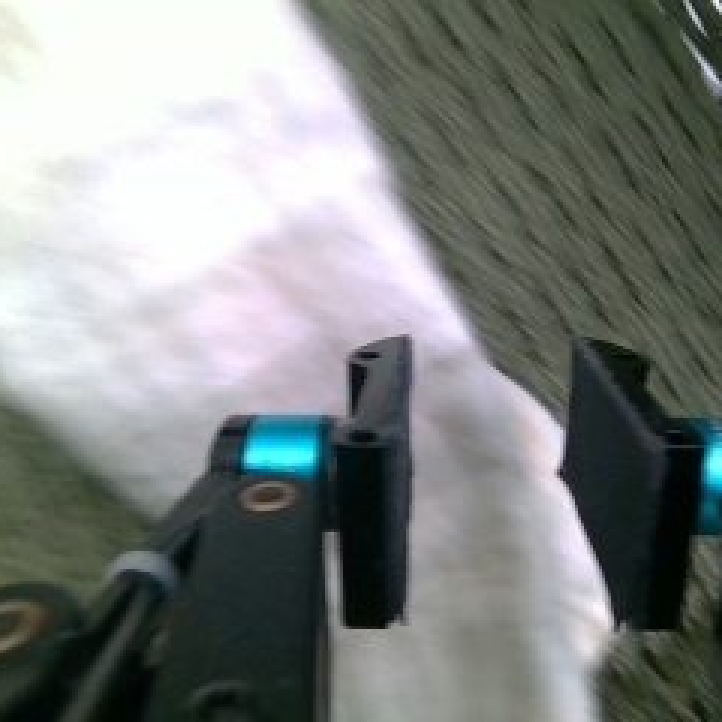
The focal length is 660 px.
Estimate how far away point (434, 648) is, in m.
0.155
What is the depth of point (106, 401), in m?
0.145
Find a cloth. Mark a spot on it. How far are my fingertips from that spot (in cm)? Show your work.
Where the fingertips would meet: pixel (483, 403), depth ≈ 11.4 cm
Cloth: pixel (182, 257), depth ≈ 14.7 cm
Ahead = object depth - fingertip depth = 14.7 - 11.4 = 3.3 cm
Right of the fingertips ≈ -6.5 cm
Down from the fingertips ≈ -3.1 cm
Straight-line distance = √(ahead² + right² + down²) = √(3.3² + (-6.5)² + (-3.1)²) = 7.9 cm
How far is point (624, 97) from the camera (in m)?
0.162
